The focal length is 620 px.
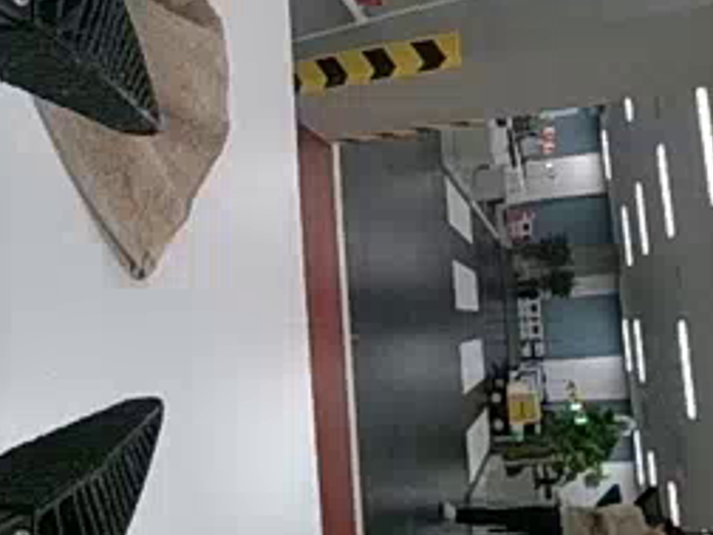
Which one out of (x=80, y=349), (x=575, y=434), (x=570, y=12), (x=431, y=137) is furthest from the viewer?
(x=575, y=434)

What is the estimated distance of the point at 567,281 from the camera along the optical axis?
935.1 cm

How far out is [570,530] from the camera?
4.579m

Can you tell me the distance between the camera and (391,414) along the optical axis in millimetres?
3867

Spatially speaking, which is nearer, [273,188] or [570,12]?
[273,188]

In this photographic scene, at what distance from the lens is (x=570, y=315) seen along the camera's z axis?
939.7 cm

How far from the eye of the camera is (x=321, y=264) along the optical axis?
293.5 centimetres

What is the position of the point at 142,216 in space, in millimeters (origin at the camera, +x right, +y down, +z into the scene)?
(-127, -30, 374)

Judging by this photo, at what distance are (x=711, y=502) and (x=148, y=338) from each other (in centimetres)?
838.1

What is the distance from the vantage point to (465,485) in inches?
243.87

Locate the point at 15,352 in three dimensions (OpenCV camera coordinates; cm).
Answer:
(-15.9, 4.0, 29.7)

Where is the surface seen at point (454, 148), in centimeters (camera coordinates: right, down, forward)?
(113.4, -137.4, 703.5)

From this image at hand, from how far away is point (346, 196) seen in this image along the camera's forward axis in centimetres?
342.6

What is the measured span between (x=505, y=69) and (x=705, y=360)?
19.238 ft

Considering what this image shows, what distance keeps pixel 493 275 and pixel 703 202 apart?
3744 millimetres

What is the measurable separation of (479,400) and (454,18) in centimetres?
638.9

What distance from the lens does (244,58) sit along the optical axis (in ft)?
1.811

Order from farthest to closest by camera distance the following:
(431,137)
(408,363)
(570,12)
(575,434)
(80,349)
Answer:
(575,434), (431,137), (408,363), (570,12), (80,349)

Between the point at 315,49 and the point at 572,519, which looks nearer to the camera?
the point at 315,49

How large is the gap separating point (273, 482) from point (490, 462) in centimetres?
805.4

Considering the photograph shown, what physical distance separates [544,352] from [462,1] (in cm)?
809.4

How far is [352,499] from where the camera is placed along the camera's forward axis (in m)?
3.036

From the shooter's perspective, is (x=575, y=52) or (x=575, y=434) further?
(x=575, y=434)
